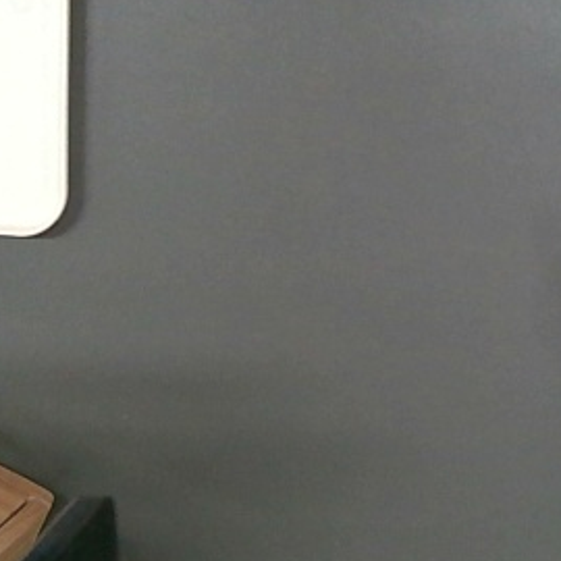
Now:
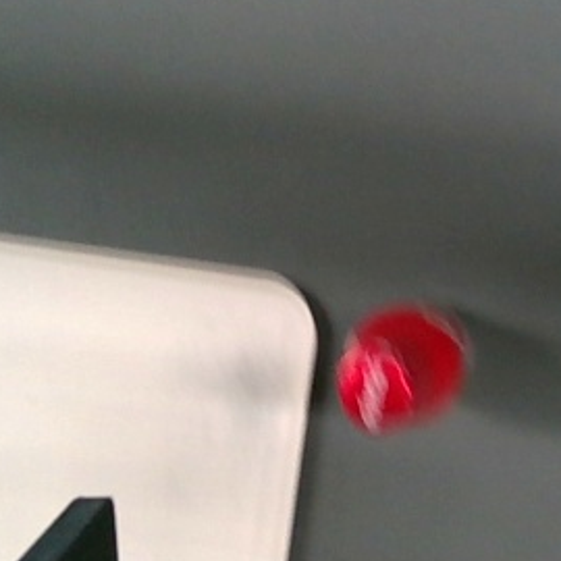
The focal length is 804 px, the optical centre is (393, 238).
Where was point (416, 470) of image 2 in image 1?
[167, 12]
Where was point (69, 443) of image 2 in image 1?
out of view
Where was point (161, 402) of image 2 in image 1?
out of view
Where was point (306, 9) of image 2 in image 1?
out of view
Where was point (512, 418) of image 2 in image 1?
out of view
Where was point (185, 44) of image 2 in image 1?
out of view
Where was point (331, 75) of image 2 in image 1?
out of view
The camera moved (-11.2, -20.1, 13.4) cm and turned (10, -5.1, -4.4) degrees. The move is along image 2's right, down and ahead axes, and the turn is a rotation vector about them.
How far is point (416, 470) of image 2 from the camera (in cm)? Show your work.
In image 1: (167, 12)
Lens distortion: small
Corrected for the turn = (167, 12) rotated by (-10, 5.1, 4.4) degrees = (261, 148)
Shift in y = 148 - 470 = -322 px
Pixels from centre = 148 - 238 = -90 px
Depth = (focal length * move down - pixels from centre * move ahead) / shift = (804 * (-20.1) - (-90) * 13.4) / (-322) = (-16160.4 - (-1206)) / (-322) = -14954.4 / (-322) = 46.4 cm
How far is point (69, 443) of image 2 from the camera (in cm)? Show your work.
In image 1: out of view, so can't triangulate
Estimated depth ≈ 48.1 cm
